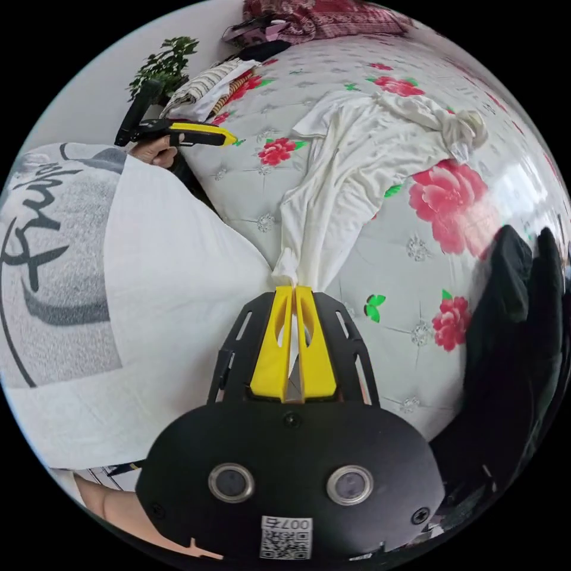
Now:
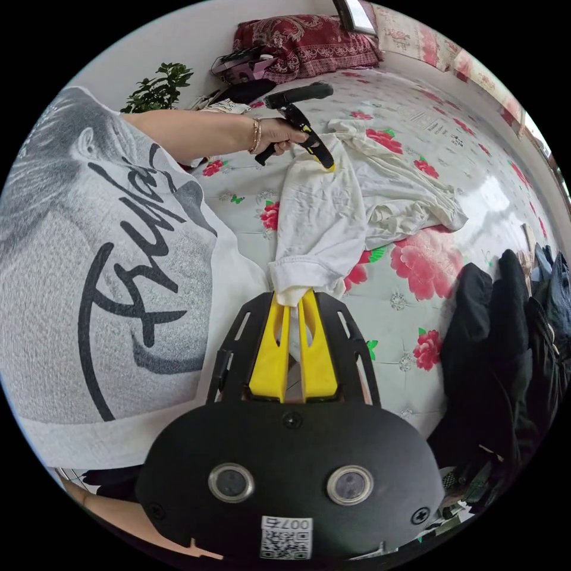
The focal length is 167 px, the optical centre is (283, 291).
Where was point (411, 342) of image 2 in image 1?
[431, 308]
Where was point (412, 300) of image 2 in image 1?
[436, 250]
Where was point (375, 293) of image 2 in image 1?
[387, 235]
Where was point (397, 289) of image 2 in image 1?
[417, 233]
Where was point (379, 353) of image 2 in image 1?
[387, 315]
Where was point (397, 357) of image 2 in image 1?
[410, 324]
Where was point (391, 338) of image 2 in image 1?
[405, 297]
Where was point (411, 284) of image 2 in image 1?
[435, 231]
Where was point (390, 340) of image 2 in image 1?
[403, 300]
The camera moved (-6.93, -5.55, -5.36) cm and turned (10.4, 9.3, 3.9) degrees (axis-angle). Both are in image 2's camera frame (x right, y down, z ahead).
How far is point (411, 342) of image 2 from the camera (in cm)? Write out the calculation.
Same point in image 1: (431, 308)
Lens distortion: too large to triangulate
Estimated depth ≈ 27.0 cm
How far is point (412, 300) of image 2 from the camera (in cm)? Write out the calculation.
Same point in image 1: (436, 250)
Lens distortion: too large to triangulate
Estimated depth ≈ 28.3 cm
